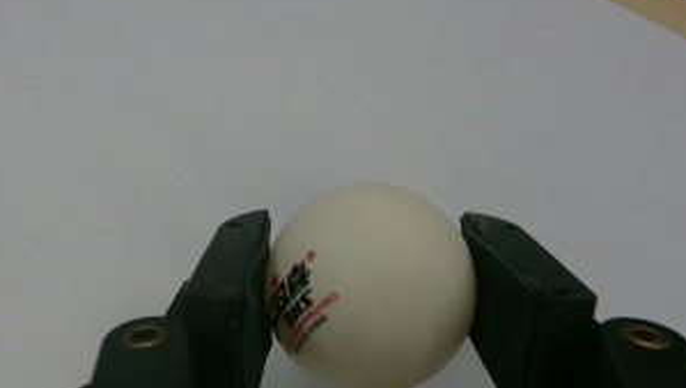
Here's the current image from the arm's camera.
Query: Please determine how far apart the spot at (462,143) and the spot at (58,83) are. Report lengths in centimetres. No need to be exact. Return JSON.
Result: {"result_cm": 15}
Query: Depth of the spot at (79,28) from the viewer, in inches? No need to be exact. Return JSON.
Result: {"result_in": 8}
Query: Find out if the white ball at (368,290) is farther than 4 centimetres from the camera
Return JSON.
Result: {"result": true}
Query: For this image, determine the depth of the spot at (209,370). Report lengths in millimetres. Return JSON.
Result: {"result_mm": 70}
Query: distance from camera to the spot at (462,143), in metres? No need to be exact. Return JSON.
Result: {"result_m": 0.19}
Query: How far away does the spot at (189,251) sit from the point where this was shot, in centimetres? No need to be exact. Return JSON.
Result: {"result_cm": 15}
